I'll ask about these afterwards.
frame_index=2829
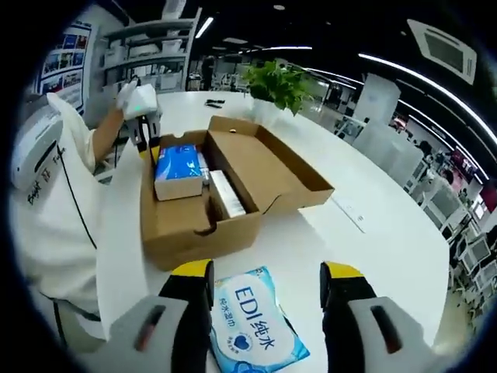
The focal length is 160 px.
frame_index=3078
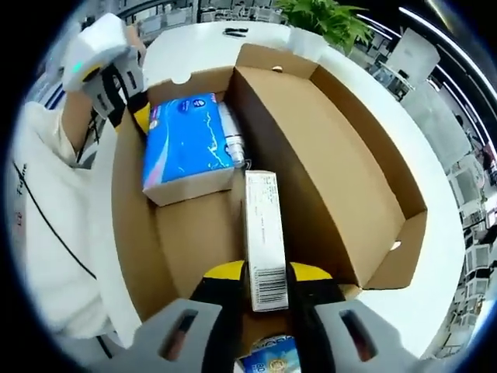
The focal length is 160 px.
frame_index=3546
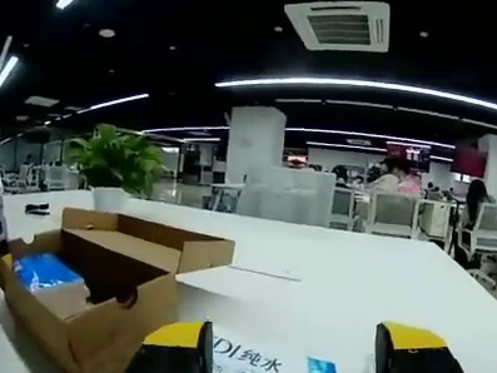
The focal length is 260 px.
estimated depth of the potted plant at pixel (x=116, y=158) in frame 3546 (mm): 819
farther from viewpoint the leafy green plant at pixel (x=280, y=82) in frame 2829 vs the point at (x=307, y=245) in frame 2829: leafy green plant at pixel (x=280, y=82) in frame 2829
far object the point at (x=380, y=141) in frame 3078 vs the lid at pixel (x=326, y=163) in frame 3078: point at (x=380, y=141) in frame 3078
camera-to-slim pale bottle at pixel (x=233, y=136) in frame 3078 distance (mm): 199
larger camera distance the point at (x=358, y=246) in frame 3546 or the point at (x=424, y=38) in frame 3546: point at (x=424, y=38) in frame 3546
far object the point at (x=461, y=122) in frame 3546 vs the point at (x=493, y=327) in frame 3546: point at (x=461, y=122) in frame 3546
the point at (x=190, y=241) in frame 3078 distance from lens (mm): 167
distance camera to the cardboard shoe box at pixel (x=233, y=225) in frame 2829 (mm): 199
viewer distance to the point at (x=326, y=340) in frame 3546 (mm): 296
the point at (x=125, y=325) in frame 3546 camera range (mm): 206
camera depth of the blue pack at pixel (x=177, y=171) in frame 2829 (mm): 290
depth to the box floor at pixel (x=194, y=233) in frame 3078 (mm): 172
